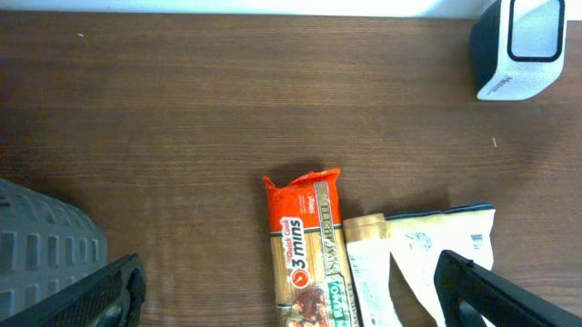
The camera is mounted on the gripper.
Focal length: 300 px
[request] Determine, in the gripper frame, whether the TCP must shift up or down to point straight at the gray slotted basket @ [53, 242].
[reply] Down.
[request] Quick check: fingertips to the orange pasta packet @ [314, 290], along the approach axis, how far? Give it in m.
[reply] About 0.151 m.
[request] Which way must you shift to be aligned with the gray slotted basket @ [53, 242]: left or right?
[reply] Left.
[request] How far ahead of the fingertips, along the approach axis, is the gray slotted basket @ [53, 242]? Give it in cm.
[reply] About 11.3 cm.
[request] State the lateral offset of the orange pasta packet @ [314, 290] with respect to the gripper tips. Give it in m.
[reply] 0.024 m right.
